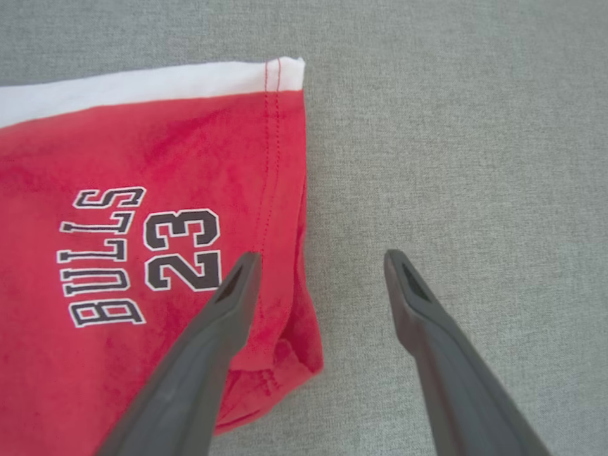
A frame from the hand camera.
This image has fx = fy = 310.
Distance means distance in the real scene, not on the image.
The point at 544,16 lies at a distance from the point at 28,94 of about 293 millimetres.
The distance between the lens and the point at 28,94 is 154 millimetres.
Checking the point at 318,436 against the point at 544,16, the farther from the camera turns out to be the point at 544,16.
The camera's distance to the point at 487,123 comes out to 169 millimetres.
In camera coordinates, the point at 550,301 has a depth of 157 millimetres.
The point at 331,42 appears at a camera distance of 170 millimetres.
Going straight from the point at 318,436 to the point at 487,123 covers 191 millimetres.
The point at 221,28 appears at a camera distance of 168 millimetres.
